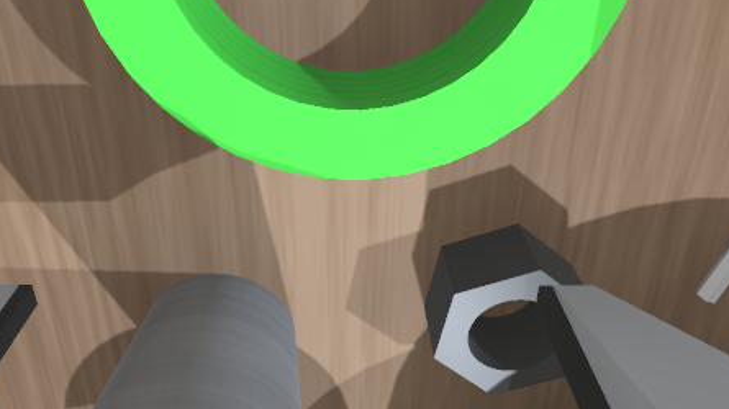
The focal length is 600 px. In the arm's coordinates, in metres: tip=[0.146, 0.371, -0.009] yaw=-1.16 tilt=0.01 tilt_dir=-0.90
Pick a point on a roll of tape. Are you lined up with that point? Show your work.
Roll of tape: at (418, 100)
Going straight down, the gripper lands at: (301, 135)
Offset right in the image ≈ 0.026 m
Offset up in the image ≈ 0.019 m
Image right, in the arm's axes = (cos(yaw), sin(yaw)) = (cos(-1.16), sin(-1.16)) = (0.399, -0.917)
Image up, in the arm's axes = (-sin(yaw), cos(yaw)) = (0.917, 0.399)
Move = offset right · image right + offset up · image up = 0.026 · (0.399, -0.917) + 0.019 · (0.917, 0.399) = (0.028, -0.016) m
Target = tip + move = (0.146, 0.371) + (0.028, -0.016) = (0.174, 0.355) m
Distance to move = √(0.028² + (-0.016)²) = 0.032 m
Lined up (within 0.02 m)? 0.032 ≥ 0.02, so no
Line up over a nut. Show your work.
Nut: at (482, 285)
Going straight down, the gripper lands at: (301, 135)
Offset right in the image ≈ 0.046 m
Offset up in the image ≈ -0.033 m
Image right, in the arm's axes = (cos(yaw), sin(yaw)) = (cos(-1.16), sin(-1.16)) = (0.399, -0.917)
Image up, in the arm's axes = (-sin(yaw), cos(yaw)) = (0.917, 0.399)
Move = offset right · image right + offset up · image up = 0.046 · (0.399, -0.917) + (-0.033) · (0.917, 0.399) = (-0.012, -0.055) m
Target = tip + move = (0.146, 0.371) + (-0.012, -0.055) = (0.134, 0.316) m
Distance to move = √((-0.012)² + (-0.055)²) = 0.056 m
Lined up before moving (within 0.02 m)? 0.056 ≥ 0.02, so no
